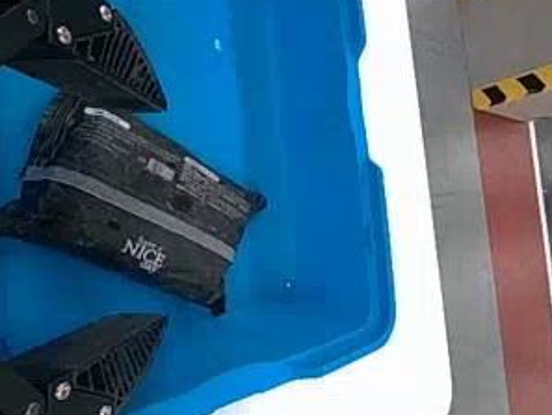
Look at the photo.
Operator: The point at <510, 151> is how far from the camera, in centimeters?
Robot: About 237.9 cm
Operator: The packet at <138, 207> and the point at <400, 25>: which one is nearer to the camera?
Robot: The packet at <138, 207>
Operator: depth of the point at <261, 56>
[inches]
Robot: About 12.1 in
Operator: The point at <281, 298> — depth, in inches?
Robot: About 11.6 in
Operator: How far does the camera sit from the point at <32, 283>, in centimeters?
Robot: About 20.9 cm
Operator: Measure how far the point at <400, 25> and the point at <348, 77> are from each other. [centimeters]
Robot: About 22.0 cm
